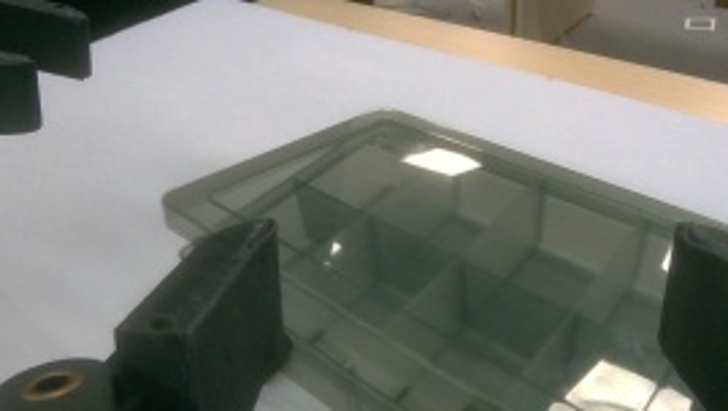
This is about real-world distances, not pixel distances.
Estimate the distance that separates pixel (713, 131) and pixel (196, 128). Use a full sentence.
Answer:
distance from pixel (713, 131) to pixel (196, 128) is roughly 33.5 cm
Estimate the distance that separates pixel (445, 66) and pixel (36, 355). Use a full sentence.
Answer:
distance from pixel (445, 66) to pixel (36, 355) is roughly 32.4 cm
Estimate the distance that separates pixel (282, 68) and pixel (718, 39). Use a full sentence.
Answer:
distance from pixel (282, 68) to pixel (718, 39) is roughly 192.5 cm
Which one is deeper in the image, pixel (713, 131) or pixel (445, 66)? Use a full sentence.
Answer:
Of pixel (445, 66) and pixel (713, 131), the one with the larger depth is pixel (445, 66).
